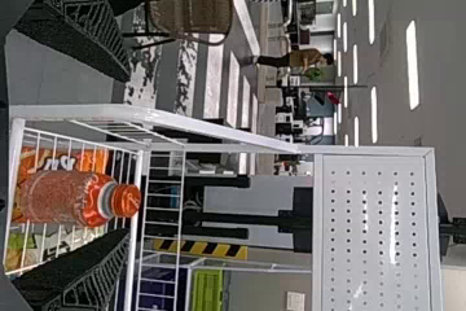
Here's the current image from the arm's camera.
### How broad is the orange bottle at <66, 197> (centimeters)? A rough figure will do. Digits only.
6

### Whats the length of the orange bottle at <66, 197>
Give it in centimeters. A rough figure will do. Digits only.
13

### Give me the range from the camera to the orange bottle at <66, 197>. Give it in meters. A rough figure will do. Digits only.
0.31

